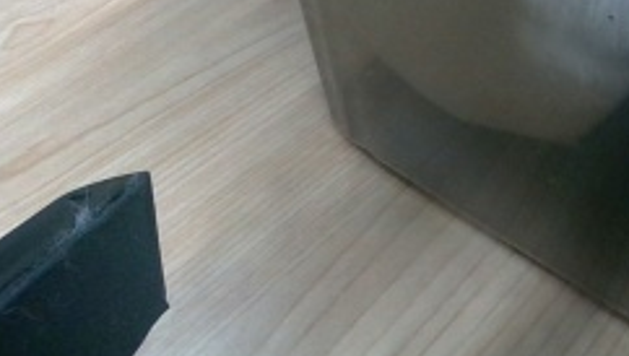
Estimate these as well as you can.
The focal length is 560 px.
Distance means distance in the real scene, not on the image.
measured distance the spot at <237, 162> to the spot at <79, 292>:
12 cm
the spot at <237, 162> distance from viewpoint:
19 cm
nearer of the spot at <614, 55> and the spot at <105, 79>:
the spot at <614, 55>
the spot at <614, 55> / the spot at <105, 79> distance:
18 cm
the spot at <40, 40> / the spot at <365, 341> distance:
17 cm
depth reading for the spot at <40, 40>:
23 cm
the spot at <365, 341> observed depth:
15 cm
